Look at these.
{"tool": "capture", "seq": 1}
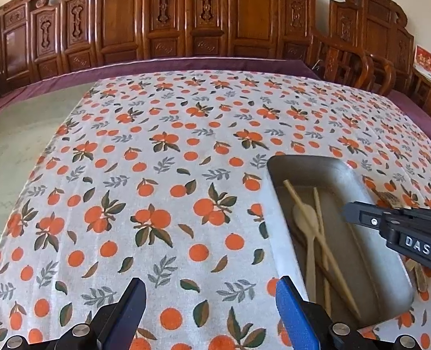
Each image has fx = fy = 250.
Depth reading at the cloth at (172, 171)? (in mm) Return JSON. {"answer_mm": 338}
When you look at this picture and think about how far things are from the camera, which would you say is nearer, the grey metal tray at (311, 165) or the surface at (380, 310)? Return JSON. {"answer": "surface at (380, 310)"}
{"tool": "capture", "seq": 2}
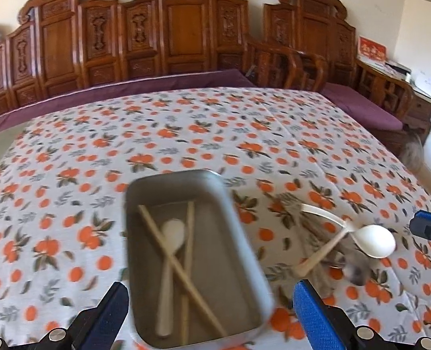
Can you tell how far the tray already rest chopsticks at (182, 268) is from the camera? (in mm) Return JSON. {"answer_mm": 260}
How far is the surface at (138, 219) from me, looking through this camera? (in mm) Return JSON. {"answer_mm": 309}
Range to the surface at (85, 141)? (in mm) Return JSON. {"answer_mm": 480}
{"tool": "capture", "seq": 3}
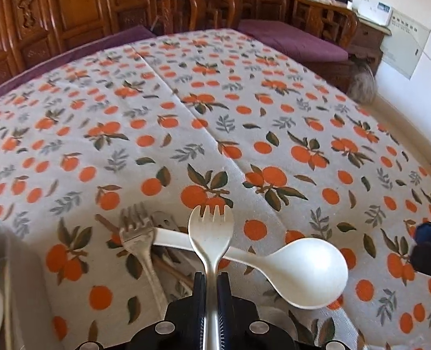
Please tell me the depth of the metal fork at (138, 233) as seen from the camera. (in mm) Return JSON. {"answer_mm": 180}
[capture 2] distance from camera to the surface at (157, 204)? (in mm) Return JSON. {"answer_mm": 331}
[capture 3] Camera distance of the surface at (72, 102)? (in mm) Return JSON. {"answer_mm": 345}
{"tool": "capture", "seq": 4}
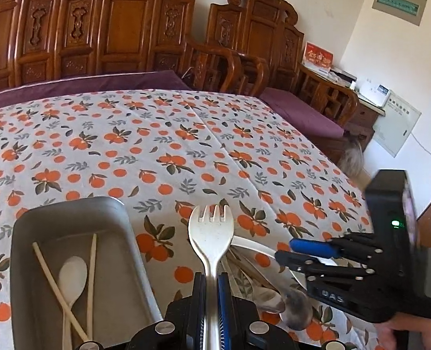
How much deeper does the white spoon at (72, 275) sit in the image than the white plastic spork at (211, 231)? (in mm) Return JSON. {"answer_mm": 50}
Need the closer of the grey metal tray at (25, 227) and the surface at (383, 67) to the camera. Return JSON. {"answer": "grey metal tray at (25, 227)"}
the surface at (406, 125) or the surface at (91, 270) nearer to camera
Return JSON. {"answer": "surface at (91, 270)"}
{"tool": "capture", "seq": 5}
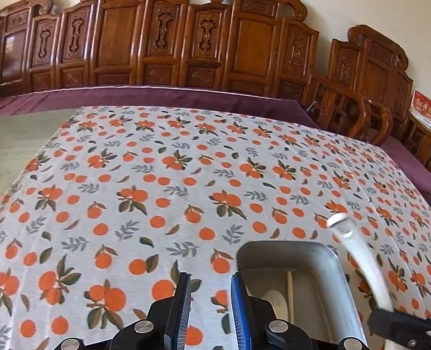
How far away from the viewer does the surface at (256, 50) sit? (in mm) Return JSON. {"answer_mm": 1165}
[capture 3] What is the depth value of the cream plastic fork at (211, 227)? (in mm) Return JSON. {"answer_mm": 141}
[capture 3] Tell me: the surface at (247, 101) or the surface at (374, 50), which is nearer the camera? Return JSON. {"answer": "surface at (247, 101)"}
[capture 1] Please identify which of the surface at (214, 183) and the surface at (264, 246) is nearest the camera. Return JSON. {"answer": "surface at (264, 246)"}
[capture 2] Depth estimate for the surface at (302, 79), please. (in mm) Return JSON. {"answer_mm": 993}
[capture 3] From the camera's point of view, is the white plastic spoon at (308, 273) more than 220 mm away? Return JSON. {"answer": false}
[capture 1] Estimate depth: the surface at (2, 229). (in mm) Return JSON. {"answer_mm": 248}
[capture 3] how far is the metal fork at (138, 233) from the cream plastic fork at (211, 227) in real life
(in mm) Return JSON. {"answer_mm": 71}
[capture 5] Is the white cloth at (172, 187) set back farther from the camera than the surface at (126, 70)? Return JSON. {"answer": false}
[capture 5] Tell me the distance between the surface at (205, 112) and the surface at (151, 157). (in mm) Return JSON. {"answer_mm": 261}
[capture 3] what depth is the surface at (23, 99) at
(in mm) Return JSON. {"answer_mm": 378}
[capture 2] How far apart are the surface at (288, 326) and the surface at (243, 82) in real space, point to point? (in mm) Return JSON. {"answer_mm": 1138}
